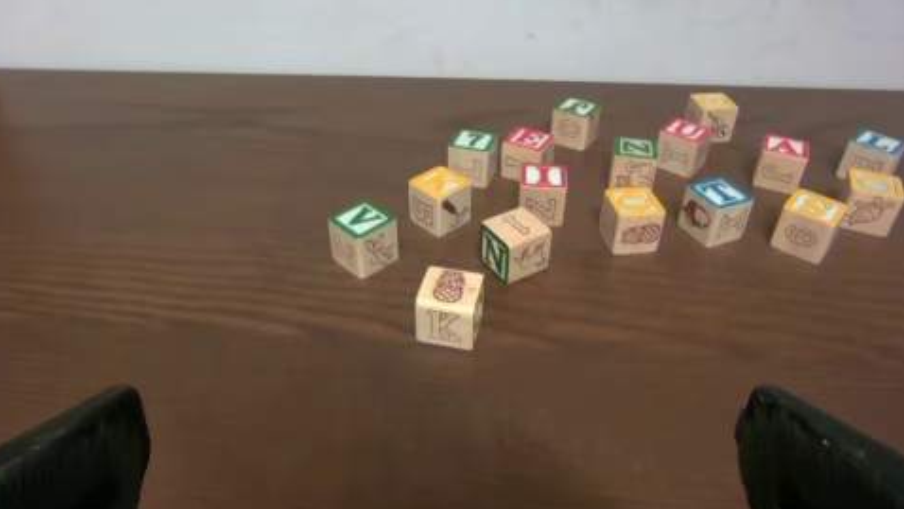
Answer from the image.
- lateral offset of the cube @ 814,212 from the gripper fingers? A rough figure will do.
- 23 cm right.
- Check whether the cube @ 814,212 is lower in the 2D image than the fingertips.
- No.
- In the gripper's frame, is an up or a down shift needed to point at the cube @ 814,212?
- Down.
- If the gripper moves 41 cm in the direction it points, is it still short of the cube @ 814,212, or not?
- No.
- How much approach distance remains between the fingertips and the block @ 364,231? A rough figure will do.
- 24 cm.
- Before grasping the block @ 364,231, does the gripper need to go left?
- Yes.
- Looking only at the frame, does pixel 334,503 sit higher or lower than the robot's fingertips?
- Lower.
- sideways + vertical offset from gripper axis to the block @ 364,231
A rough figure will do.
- 4 cm left and 10 cm down.
